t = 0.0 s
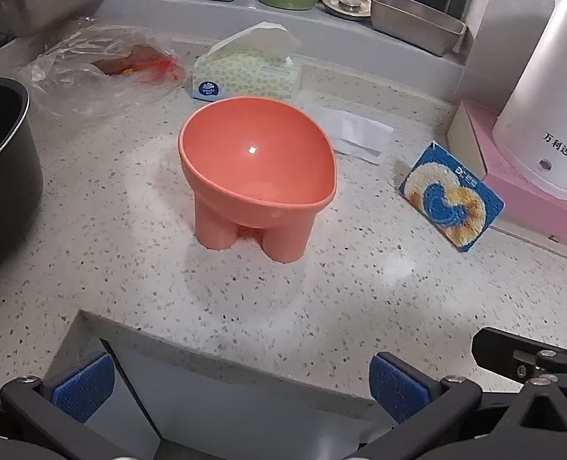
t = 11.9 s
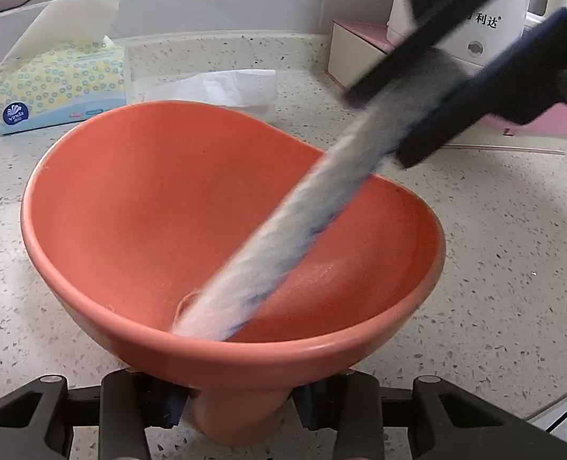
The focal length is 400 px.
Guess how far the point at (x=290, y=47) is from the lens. That's 16.1 inches.
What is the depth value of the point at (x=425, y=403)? It's about 3.0 inches away.
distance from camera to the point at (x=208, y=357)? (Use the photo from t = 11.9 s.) 2.6 inches, roughly.
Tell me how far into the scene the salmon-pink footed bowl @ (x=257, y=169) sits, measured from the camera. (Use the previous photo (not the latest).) Its depth is about 13.4 inches.
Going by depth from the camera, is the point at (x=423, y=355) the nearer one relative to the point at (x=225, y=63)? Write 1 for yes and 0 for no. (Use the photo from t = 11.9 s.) 1
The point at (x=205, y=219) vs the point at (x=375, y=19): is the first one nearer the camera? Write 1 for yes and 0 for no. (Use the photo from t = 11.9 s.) 1
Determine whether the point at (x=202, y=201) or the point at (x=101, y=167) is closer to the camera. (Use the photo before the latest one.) Should be the point at (x=202, y=201).
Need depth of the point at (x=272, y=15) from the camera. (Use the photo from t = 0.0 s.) Looks like 19.2 inches.
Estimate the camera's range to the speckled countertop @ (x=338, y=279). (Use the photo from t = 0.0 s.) Around 12.8 inches.
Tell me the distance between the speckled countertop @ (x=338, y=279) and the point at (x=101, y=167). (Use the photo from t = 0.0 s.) Just about 10.2 inches.
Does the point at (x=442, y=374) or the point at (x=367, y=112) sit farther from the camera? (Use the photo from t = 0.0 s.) It would be the point at (x=367, y=112).
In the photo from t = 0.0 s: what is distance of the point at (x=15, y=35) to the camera 16.3 inches, roughly.
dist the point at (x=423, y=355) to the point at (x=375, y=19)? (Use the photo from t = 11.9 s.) Looks like 15.3 inches.
